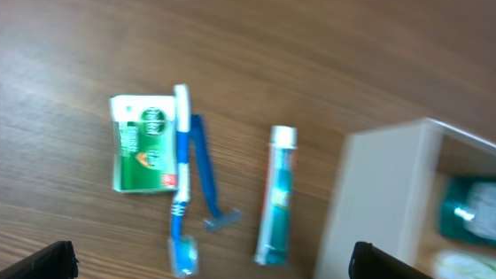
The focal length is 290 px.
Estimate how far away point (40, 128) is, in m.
0.265
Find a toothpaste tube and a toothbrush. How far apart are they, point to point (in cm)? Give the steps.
Toothpaste tube: pixel (271, 255), depth ≈ 29.5 cm
Toothbrush: pixel (182, 245), depth ≈ 27.5 cm
Offset in the image plane ≈ 9.0 cm
Depth offset = 29.5 − 27.5 = 2.0 cm
Distance = √(offset in the image plane² + depth offset²) = √(9.0² + 2.0²) = 9.2 cm
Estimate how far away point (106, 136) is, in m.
0.277
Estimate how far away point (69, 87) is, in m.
0.273
